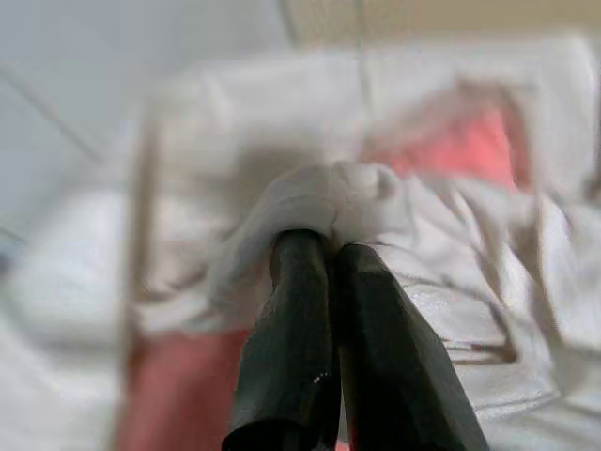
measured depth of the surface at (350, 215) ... 97 mm
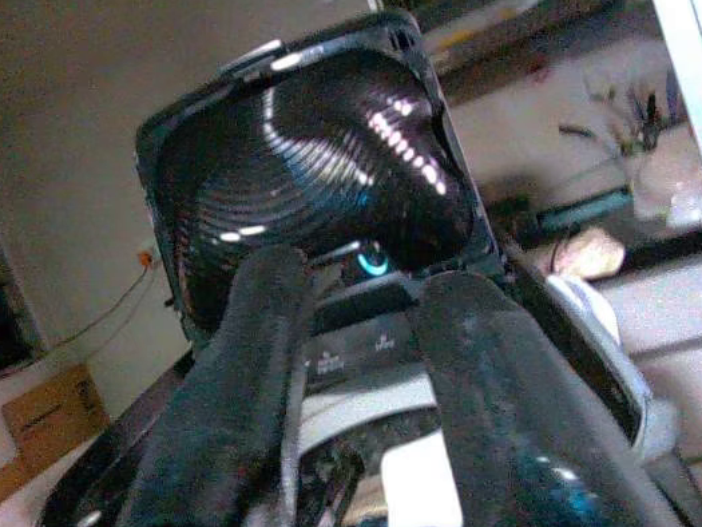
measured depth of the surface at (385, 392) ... 732 mm
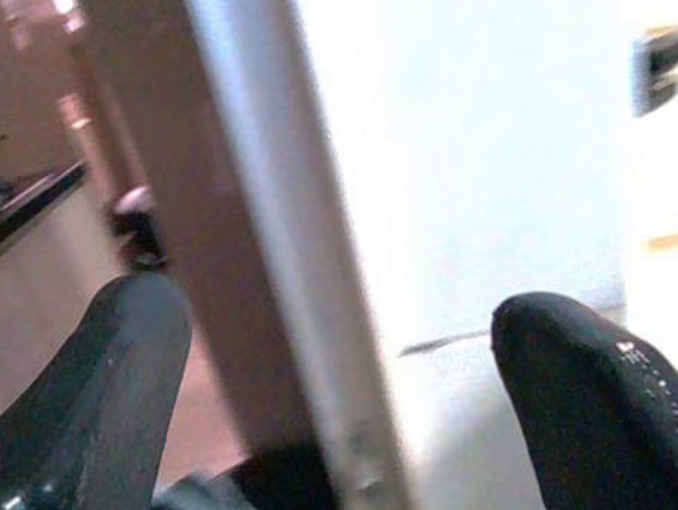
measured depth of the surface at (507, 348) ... 103 mm
